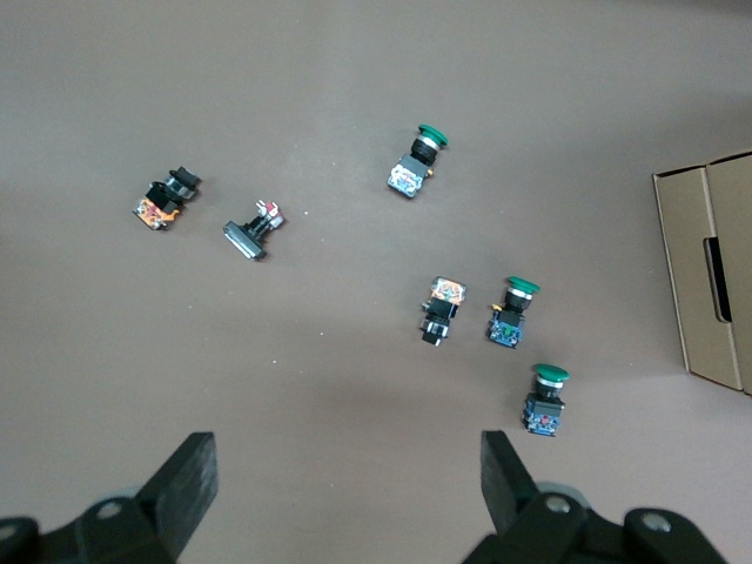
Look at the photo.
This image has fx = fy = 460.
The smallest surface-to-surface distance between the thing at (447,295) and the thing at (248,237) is 19 cm.
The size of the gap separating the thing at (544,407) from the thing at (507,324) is 4 cm.
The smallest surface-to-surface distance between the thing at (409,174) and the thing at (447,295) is 9 cm.
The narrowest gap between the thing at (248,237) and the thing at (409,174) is 13 cm.
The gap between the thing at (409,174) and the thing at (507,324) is 14 cm.
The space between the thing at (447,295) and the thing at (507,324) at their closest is 4 cm.
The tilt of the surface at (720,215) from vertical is 2 deg.
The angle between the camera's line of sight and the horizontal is 86 deg.
